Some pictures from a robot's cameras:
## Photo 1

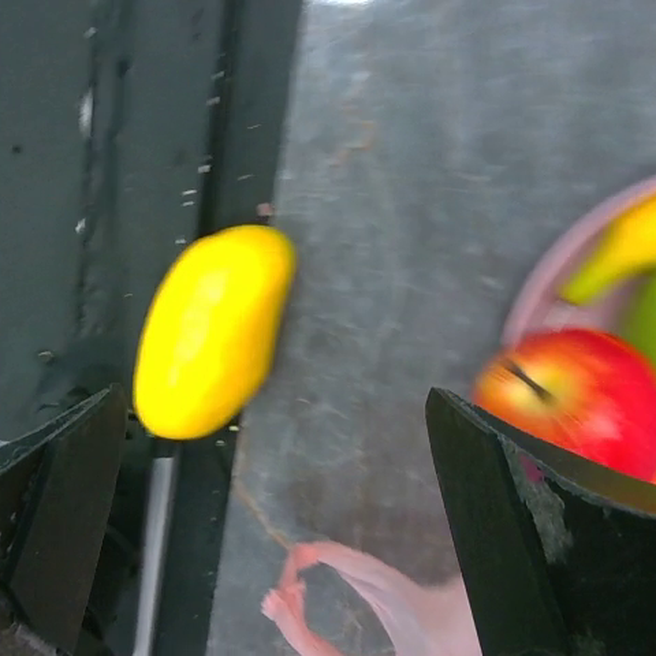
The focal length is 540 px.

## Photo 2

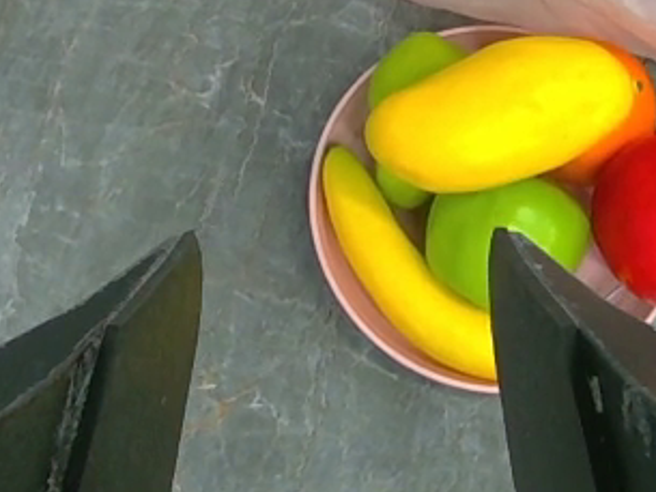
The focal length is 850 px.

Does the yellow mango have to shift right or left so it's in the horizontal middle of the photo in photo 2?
left
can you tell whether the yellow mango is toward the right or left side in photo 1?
left
